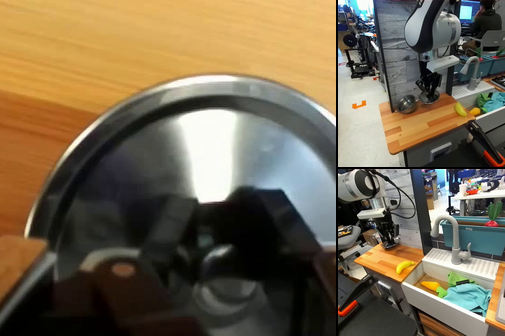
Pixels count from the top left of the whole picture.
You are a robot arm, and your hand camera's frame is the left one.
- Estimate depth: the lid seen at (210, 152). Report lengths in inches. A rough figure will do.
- 7 in
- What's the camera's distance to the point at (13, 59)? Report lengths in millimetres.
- 252 mm
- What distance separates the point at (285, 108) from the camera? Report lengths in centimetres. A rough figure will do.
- 18 cm
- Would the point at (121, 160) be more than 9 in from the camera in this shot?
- no
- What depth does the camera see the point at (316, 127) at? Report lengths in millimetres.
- 187 mm
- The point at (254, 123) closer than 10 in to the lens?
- yes
